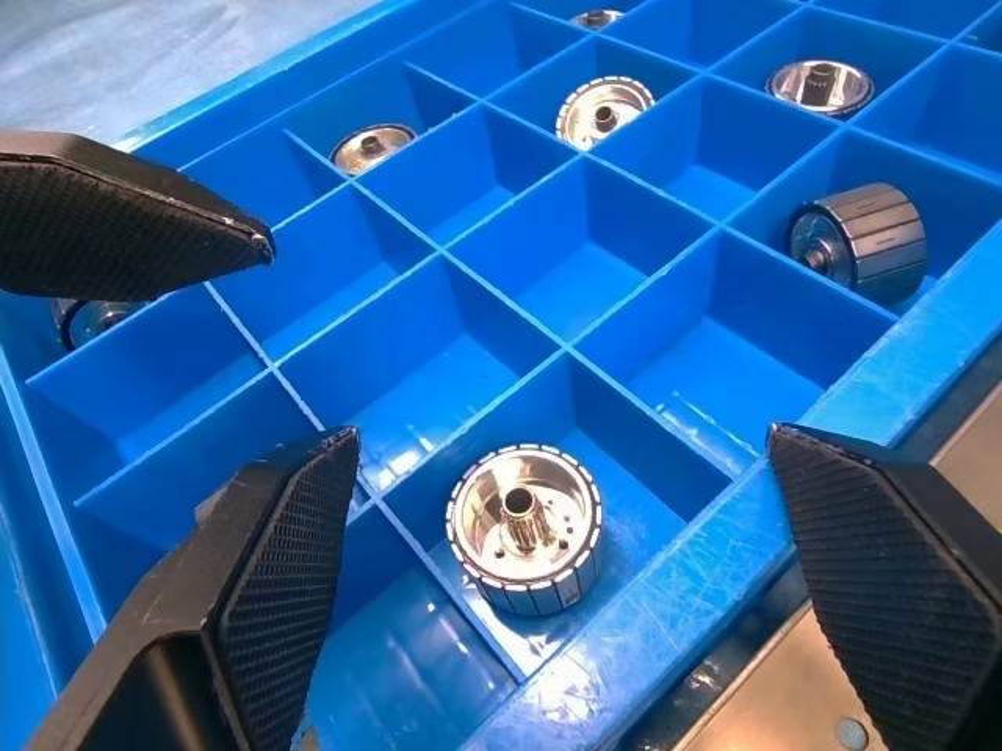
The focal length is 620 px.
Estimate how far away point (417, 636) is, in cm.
15.1
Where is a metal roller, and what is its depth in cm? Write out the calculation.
Pixel: (523, 515)
Endpoints: (524, 445), (524, 614)
Apparent size = 614 - 445 = 169 px
Actual size ~ 3.9 cm
Distance from the camera = focal length * actual size / apparent size = 620 * 3.9 / 169 = 14.3 cm
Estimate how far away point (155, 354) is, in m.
0.19
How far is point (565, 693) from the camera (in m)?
0.09
